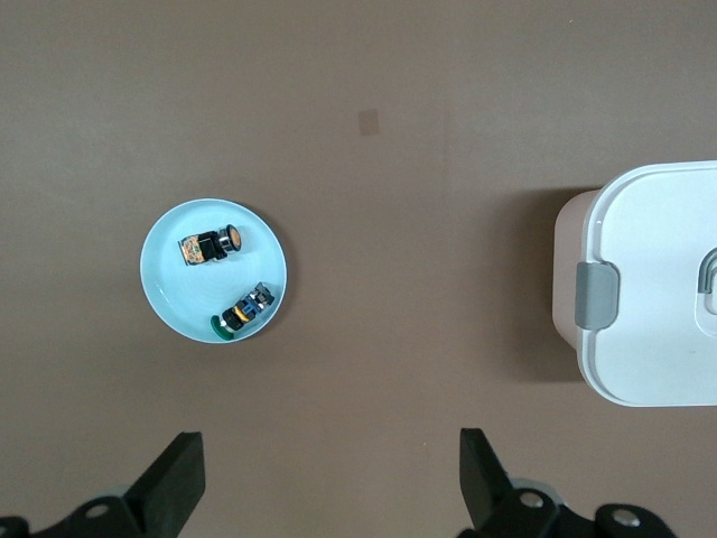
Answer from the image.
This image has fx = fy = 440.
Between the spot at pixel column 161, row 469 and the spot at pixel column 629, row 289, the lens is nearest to the spot at pixel column 161, row 469.
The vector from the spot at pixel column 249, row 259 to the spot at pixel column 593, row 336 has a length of 40.3 cm.
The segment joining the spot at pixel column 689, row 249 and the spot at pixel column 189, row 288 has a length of 55.6 cm.
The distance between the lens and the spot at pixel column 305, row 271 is 56.3 cm.
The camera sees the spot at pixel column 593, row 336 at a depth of 41.0 cm.
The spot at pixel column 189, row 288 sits 56.9 cm from the camera.
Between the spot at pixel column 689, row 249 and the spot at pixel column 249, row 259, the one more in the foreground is the spot at pixel column 689, row 249.
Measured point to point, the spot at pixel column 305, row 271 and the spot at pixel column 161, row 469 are 44.4 cm apart.
